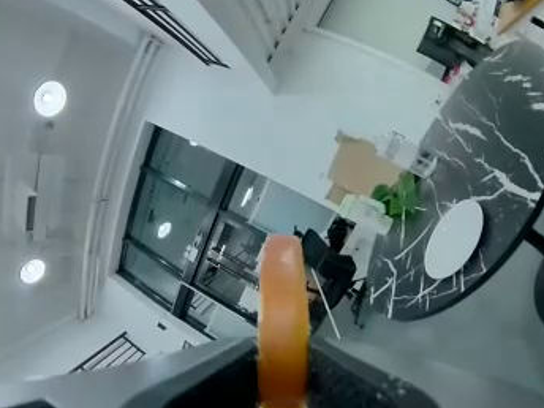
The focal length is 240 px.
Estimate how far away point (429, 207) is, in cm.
55.5
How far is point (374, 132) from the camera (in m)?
3.18
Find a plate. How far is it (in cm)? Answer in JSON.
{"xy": [456, 241], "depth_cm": 36.6}
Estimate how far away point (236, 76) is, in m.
3.43
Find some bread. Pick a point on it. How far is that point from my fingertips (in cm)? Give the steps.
Where the fingertips would meet: pixel (265, 333), depth ~ 10.7 cm
Bread: pixel (282, 326), depth ~ 9.2 cm
Ahead = object depth - fingertip depth = 9.2 - 10.7 = -1.5 cm
Right of the fingertips ~ 0.8 cm
Down from the fingertips ~ -1.0 cm
Total distance = sqrt(ahead**2 + right**2 + down**2) = sqrt((-1.5)**2 + 0.8**2 + (-1.0)**2) = 2.0 cm
